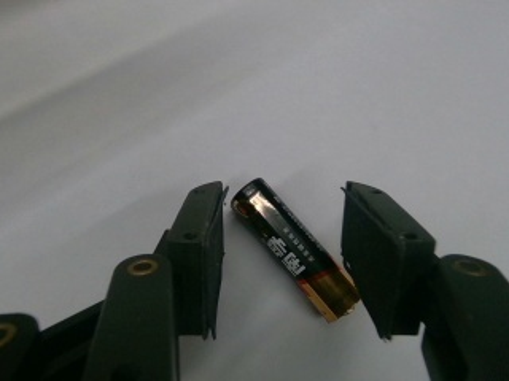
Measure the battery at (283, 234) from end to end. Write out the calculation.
Actual size ≈ 5.0 cm
Edge pixels: (244, 188), (349, 312)
Size in the image = √((349 − 244)² + (312 − 188)²) = 162 px
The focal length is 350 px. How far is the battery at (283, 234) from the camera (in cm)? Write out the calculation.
Depth = focal length × actual size ÷ size in the image = 350 × 5.0 ÷ 162 = 10.8 cm
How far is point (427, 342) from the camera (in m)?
0.068
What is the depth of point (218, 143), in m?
0.133
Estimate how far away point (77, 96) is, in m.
0.133
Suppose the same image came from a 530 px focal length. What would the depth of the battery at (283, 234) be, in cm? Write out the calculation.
Depth = focal length × actual size ÷ size in the image = 530 × 5.0 ÷ 162 = 16.4 cm
